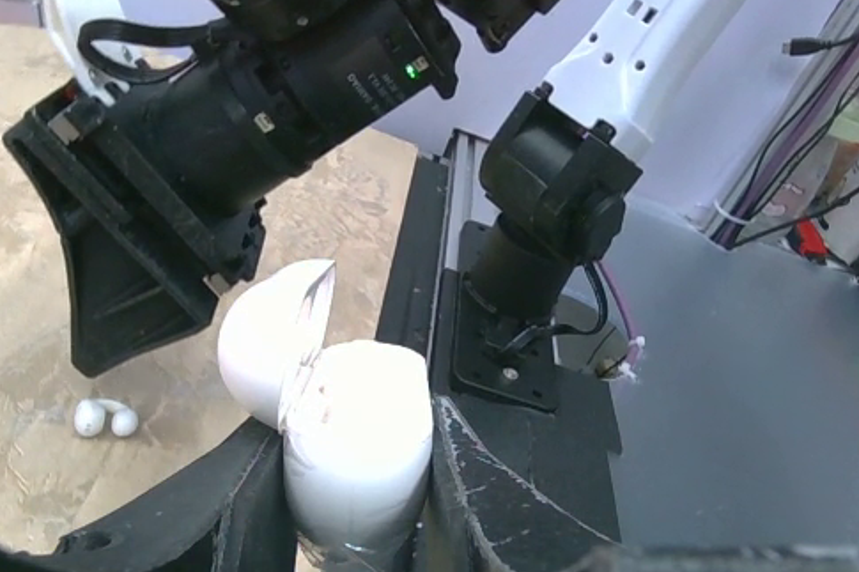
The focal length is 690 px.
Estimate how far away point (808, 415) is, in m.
0.521
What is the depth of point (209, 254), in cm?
26.3
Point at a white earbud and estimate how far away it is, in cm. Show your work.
Position in the image: (92, 409)
Edges: (75, 417), (137, 417)
Span in the image = 137 − 75 = 62 px
Real span ≈ 2.7 cm
Distance = focal length × real span ÷ span in the image = 690 × 2.7 ÷ 62 = 30.0 cm
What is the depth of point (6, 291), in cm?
36.7
